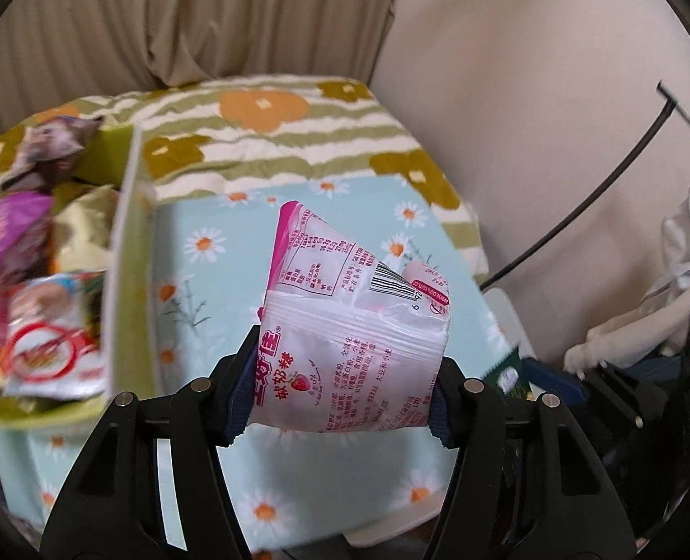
Can you see the green box? Write 1 for yes and 0 for no. 1
